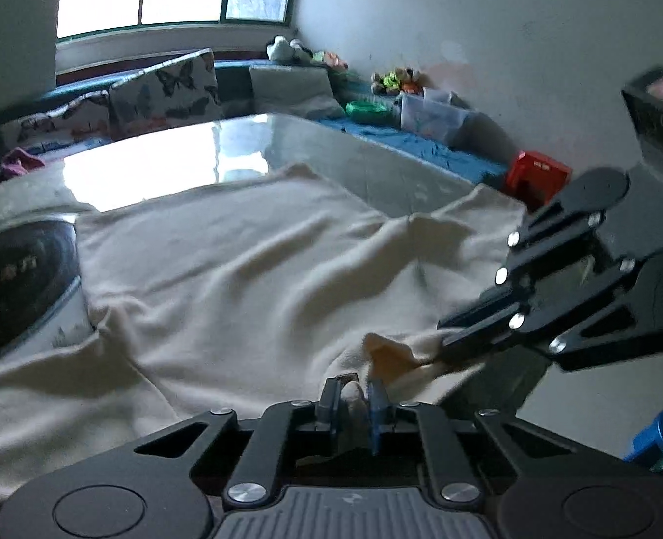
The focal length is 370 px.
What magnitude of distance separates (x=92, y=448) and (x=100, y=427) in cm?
1.3

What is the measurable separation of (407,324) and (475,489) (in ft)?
0.606

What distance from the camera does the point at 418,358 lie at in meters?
0.194

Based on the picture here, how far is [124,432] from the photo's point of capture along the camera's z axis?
150 mm

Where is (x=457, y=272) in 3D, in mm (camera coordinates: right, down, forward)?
(109, 1, 302)

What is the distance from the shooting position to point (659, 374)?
3.677ft

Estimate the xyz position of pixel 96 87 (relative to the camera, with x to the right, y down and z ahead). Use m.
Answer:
(-1.236, -0.974, 1.448)

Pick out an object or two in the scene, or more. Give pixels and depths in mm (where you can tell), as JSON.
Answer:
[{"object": "cream shirt", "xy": [234, 268], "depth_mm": 274}, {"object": "glossy table", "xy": [234, 150], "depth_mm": 541}, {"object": "dark round cooktop", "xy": [3, 292]}, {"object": "red box", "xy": [538, 177], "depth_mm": 1595}]

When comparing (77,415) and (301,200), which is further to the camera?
(301,200)

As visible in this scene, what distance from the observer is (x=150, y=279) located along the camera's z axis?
253mm

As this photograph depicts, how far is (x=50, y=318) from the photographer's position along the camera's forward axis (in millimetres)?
217

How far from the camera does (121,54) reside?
1.958 meters

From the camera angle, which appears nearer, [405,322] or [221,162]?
[405,322]

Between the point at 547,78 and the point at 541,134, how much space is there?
1.134 feet

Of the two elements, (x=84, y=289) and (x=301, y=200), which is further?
(x=301, y=200)

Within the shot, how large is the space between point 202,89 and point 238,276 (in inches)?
76.10

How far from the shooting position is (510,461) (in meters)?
0.065

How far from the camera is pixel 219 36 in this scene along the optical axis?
94.89 inches
